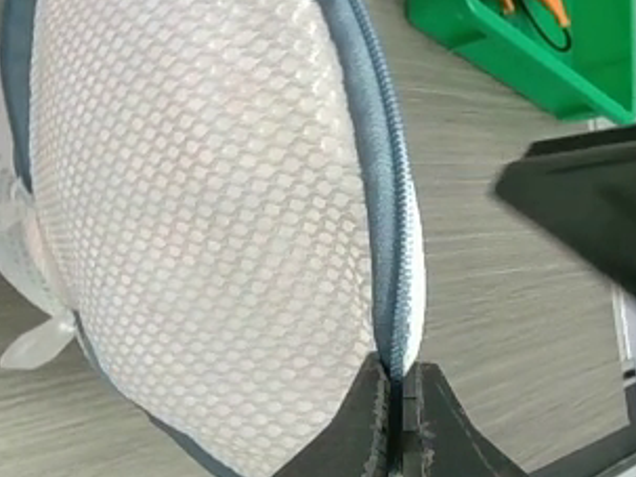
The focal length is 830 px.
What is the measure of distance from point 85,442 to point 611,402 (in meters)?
0.498

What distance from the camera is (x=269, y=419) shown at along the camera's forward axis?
17.7 centimetres

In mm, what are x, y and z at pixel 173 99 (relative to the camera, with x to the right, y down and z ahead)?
(-28, -27, 170)

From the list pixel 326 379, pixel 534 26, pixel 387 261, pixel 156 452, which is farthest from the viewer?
pixel 534 26

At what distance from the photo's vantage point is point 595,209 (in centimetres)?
25.0

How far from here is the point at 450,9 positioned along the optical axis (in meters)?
0.544

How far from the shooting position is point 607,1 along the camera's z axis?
2.334 feet

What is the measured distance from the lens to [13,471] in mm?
351

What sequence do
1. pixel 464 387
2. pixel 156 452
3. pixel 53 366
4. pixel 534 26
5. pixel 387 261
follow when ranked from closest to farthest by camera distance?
1. pixel 387 261
2. pixel 53 366
3. pixel 156 452
4. pixel 464 387
5. pixel 534 26

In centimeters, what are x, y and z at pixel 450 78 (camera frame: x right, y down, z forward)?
(9.8, -11.6, 60.0)

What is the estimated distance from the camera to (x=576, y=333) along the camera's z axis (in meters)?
0.678

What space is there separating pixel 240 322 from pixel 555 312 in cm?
52.9

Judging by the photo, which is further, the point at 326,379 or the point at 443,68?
the point at 443,68

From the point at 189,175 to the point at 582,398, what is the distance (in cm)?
57.6

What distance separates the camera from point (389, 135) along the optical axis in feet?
0.469

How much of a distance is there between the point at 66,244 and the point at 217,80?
0.236 ft

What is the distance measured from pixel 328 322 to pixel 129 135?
0.060 meters

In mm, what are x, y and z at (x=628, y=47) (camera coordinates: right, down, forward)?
(267, -165, 688)

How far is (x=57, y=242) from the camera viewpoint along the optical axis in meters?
0.216

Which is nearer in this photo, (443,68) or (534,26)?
(443,68)

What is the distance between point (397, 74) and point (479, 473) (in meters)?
0.495

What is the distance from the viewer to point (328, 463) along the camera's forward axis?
0.302 feet

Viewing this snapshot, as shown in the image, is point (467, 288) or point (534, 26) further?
point (534, 26)
